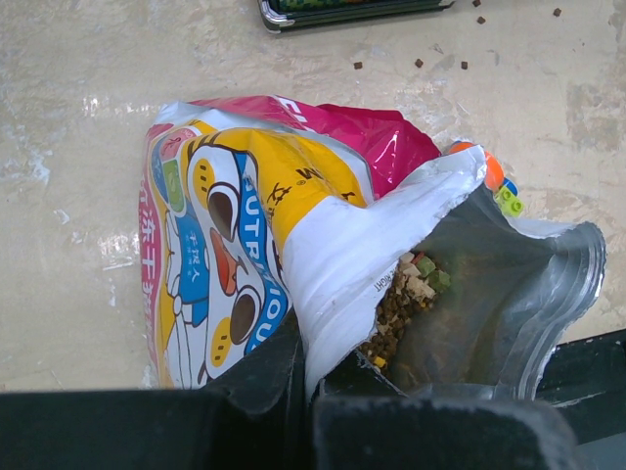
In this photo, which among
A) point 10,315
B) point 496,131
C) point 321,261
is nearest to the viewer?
point 321,261

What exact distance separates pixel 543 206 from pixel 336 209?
1.428 ft

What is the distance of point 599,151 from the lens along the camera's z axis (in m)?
0.480

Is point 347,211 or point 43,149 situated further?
point 43,149

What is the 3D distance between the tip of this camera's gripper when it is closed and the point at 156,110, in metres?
0.328

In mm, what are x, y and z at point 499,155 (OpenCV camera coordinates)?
(209, -89, 459)

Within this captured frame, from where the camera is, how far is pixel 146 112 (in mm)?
403

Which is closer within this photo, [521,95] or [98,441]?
[98,441]

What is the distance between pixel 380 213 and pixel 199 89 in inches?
13.82

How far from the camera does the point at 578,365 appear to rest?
459 millimetres

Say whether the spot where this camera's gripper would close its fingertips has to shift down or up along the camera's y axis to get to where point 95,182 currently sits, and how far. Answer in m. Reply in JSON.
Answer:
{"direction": "up", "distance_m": 0.073}

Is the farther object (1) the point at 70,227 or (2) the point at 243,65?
(2) the point at 243,65

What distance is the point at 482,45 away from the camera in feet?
1.515

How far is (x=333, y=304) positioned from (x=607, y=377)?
1.697 ft

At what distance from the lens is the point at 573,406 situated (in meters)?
0.451

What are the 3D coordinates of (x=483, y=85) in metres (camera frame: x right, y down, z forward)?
(0.192, -0.167, 0.460)

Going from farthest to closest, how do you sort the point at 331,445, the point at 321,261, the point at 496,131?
1. the point at 496,131
2. the point at 321,261
3. the point at 331,445

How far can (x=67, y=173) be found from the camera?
0.390 meters

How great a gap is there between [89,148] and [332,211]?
0.356 metres

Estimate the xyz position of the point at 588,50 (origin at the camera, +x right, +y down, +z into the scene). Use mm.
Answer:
(332, -222, 484)

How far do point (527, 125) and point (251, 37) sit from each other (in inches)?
12.50

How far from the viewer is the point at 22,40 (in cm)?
39.0

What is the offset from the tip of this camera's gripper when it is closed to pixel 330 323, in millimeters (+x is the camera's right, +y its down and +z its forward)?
(3, -5, -50)

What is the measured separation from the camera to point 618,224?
18.89 inches

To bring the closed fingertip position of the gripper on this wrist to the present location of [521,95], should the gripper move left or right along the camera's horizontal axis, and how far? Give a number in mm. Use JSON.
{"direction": "right", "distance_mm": 238}

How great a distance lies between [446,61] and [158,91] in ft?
0.988

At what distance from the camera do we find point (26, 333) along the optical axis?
379 mm
